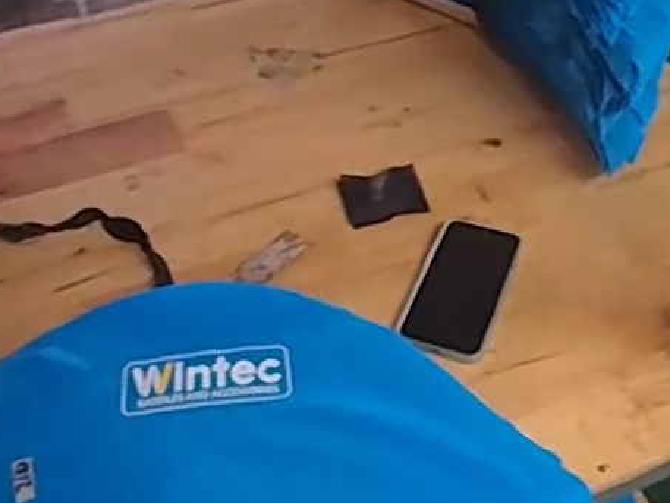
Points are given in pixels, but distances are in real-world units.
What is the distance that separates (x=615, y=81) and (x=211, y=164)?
395 millimetres

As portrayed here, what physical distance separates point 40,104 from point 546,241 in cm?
55.9

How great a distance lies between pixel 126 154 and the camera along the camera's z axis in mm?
892

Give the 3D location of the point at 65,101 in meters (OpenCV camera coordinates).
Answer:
(-0.292, -0.163, 0.962)

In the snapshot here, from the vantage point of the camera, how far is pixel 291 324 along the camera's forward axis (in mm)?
712

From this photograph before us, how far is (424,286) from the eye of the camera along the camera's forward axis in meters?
0.738

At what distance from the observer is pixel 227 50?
999 millimetres

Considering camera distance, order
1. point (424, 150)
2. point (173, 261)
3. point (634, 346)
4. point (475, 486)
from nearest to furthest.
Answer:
point (475, 486), point (634, 346), point (173, 261), point (424, 150)

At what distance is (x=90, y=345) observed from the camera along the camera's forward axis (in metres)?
0.707

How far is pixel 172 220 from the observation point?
822 millimetres

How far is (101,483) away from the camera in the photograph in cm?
64.0

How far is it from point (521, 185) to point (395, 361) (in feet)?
0.803

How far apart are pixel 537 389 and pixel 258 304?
0.233m

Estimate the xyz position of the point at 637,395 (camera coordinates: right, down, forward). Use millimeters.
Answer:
(229, 109, 663)

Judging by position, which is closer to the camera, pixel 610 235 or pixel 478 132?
pixel 610 235

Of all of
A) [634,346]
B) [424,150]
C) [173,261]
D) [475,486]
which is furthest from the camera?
[424,150]

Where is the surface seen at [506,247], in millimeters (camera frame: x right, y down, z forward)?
(152, -4, 770)

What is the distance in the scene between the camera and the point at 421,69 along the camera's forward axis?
967 mm

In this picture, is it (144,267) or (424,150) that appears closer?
(144,267)

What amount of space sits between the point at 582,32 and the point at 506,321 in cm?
27.6

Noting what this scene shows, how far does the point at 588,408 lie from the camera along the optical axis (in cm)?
65.5

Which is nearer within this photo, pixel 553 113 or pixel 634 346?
pixel 634 346

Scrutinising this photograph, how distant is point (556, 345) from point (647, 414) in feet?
0.281
